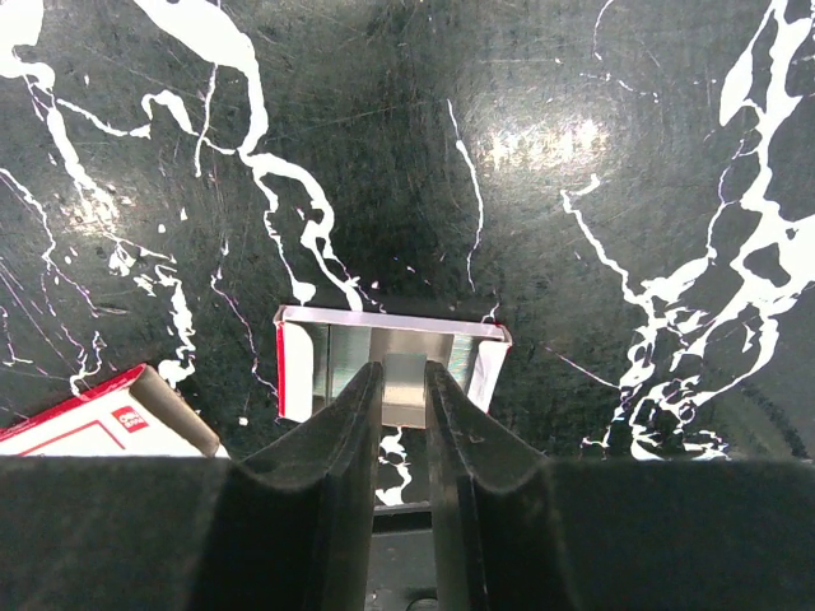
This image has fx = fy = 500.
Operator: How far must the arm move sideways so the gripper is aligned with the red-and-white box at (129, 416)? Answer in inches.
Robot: 3.5 in left
